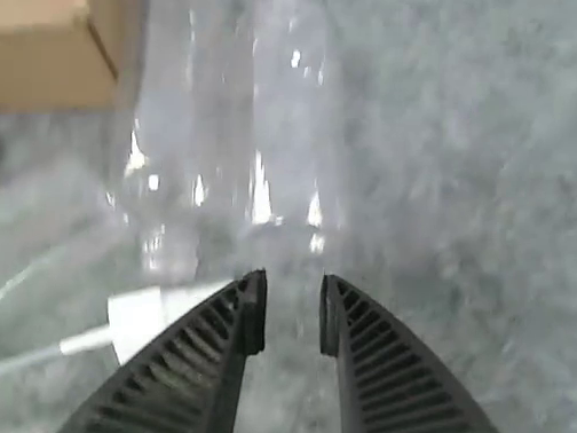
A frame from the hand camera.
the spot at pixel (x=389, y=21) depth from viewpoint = 0.24 m.
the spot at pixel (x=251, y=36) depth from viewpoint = 0.24 m.
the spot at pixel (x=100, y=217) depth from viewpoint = 0.20 m.
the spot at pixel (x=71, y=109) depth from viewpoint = 0.21 m.
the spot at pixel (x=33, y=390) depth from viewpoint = 0.18 m.
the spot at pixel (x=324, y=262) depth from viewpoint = 0.20 m.
